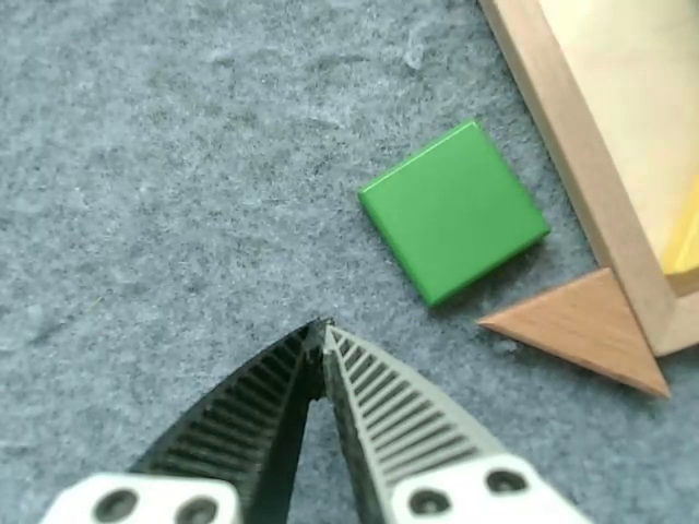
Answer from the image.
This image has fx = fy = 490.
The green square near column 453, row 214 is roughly 0.04 meters across.
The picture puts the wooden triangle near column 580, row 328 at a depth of 0.12 meters.
